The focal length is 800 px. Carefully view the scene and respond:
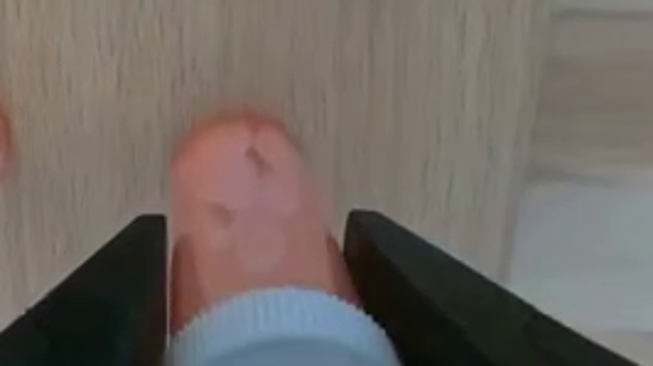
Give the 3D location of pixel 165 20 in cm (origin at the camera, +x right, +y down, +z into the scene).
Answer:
(-2.6, -2.6, 12.2)

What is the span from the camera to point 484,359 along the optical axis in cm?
7.1

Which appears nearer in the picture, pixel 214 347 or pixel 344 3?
pixel 214 347

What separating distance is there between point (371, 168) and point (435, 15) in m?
0.027

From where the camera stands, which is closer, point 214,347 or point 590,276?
point 214,347

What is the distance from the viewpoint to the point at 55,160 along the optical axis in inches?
5.20

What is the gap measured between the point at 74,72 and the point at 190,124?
2.1cm

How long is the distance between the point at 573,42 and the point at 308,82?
75mm

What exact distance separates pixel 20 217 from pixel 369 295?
7.2 centimetres

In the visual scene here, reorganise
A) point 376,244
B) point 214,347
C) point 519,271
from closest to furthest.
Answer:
point 214,347
point 376,244
point 519,271

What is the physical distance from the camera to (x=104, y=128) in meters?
0.130

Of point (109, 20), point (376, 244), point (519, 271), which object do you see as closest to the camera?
point (376, 244)

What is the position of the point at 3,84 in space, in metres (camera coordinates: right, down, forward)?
(-0.054, -0.016, 0.125)

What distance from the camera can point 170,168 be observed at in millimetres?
133

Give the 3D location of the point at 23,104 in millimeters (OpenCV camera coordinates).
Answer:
(-51, -13, 127)

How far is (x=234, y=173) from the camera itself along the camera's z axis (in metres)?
0.114

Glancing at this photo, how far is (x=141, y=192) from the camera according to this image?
0.136 metres

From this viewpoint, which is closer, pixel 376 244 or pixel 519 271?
pixel 376 244

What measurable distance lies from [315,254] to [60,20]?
59 millimetres

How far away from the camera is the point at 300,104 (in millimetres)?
130

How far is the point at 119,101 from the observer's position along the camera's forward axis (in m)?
0.128

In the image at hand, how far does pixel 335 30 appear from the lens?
125 millimetres
